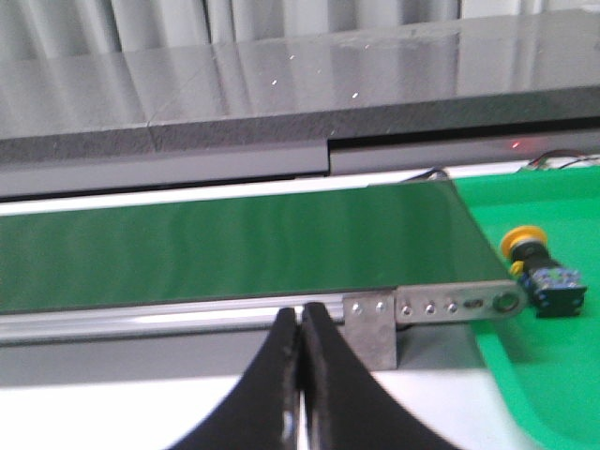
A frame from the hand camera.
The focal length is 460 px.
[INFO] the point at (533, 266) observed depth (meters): 0.360
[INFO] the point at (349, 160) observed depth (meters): 0.611
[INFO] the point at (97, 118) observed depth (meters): 0.622
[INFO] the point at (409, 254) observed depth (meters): 0.328
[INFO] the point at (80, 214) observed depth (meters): 0.433
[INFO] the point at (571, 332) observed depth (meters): 0.338
